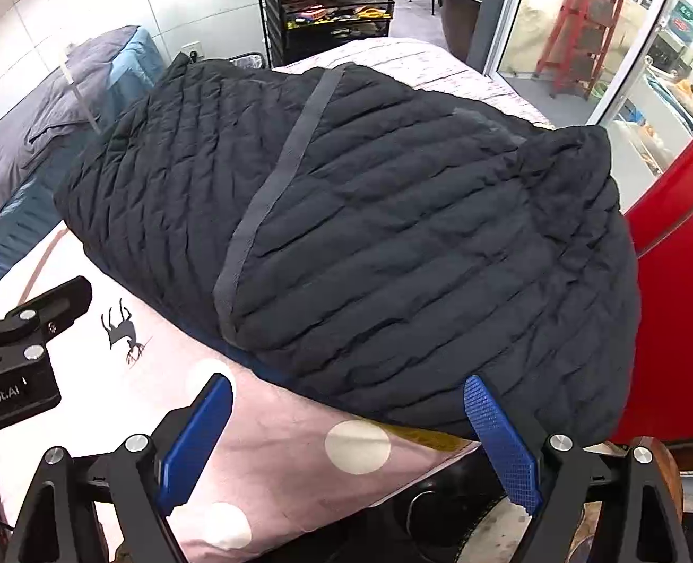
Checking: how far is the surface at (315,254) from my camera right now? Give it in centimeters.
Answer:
about 19.4 centimeters
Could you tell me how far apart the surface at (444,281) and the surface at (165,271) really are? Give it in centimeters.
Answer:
about 19.5 centimeters
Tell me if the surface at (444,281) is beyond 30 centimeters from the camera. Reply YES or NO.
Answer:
NO
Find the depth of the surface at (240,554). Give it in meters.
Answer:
about 0.292 meters
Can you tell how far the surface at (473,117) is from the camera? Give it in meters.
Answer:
about 0.241 meters
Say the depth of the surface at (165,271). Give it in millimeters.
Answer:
about 217 millimeters
